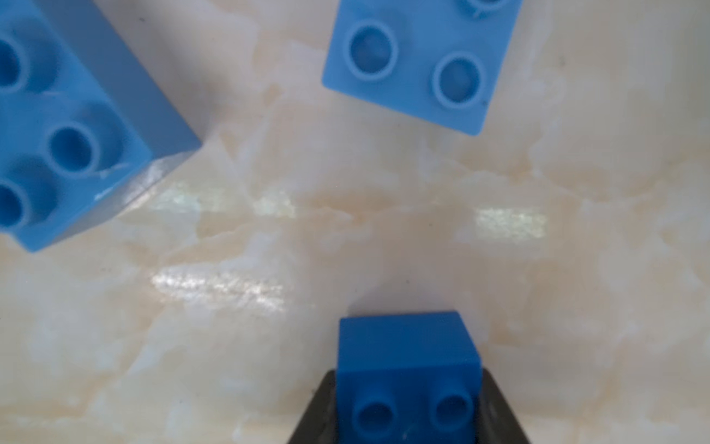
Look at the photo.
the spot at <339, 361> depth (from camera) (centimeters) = 8.4
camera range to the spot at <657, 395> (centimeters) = 10.2
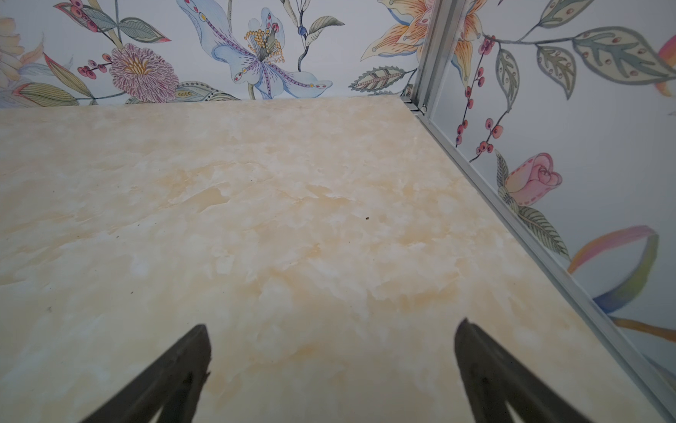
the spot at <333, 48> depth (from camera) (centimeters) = 39.4
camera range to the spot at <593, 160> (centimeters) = 24.8
